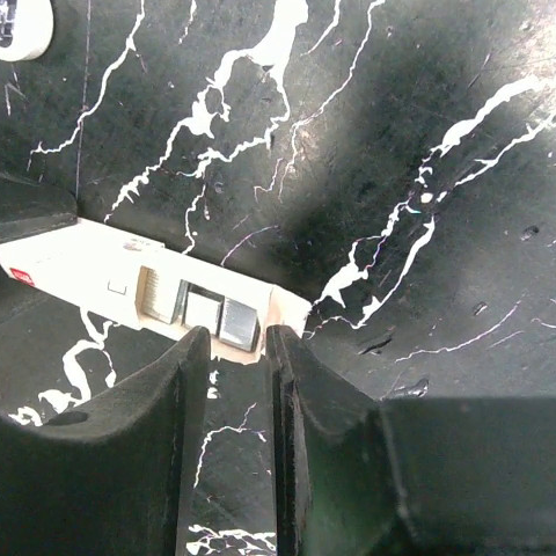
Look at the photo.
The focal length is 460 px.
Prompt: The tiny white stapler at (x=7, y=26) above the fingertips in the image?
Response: Yes.

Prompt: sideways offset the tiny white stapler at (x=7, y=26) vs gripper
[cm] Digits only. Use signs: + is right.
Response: -6.5

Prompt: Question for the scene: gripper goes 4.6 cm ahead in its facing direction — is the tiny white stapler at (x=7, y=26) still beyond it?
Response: Yes.

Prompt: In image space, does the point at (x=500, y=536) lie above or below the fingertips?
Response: Below.

